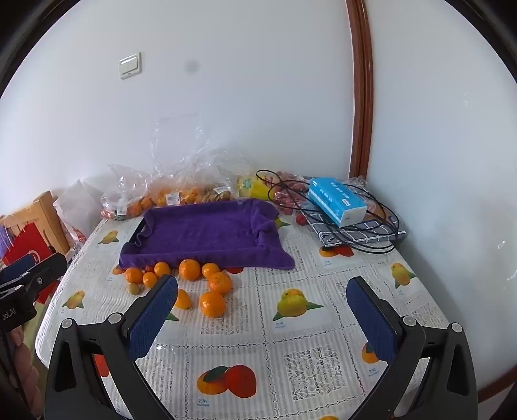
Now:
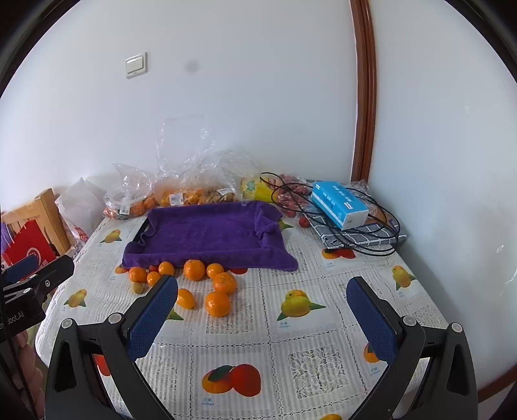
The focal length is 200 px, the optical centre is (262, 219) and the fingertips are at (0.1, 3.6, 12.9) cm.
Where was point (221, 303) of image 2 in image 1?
[216, 303]
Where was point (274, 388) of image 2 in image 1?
[270, 390]
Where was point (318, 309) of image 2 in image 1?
[315, 309]
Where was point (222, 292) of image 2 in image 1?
[217, 292]
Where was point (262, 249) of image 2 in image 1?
[258, 248]
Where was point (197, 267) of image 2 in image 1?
[193, 266]
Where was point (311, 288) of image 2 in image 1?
[309, 287]
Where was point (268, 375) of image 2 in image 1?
[263, 376]
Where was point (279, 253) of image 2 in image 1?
[275, 252]
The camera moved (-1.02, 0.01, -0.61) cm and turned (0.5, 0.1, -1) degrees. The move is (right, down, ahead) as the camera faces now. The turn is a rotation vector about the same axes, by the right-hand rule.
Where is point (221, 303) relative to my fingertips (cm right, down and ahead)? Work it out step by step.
Same point in image 1: (216, 303)
Lens distortion: small
Without the rotation = (216, 303) rotated by (-0.5, -0.1, 1) degrees = (214, 304)
Shift in x = 214 - 221 = -7 px, too small to triangulate
Depth by eye ≈ 28.9 cm
Right of the camera ≈ -6.4 cm
Down from the camera ≈ 13.1 cm
Offset = (right, down, depth) - fingertips = (-6.4, 13.1, 28.9) - (0.1, 3.6, 12.9) = (-6.5, 9.5, 16.0) cm
Would closing now pinch that exact spot? no
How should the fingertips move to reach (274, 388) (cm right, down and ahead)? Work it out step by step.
Same point in image 1: (270, 390)
Lens distortion: too large to triangulate
Depth by eye ≈ 19.8 cm
Right of the camera ≈ 1.7 cm
Down from the camera ≈ 23.0 cm
Offset = (right, down, depth) - fingertips = (1.7, 23.0, 19.8) - (0.1, 3.6, 12.9) = (1.6, 19.4, 6.9) cm
Would closing now pinch that exact spot? no
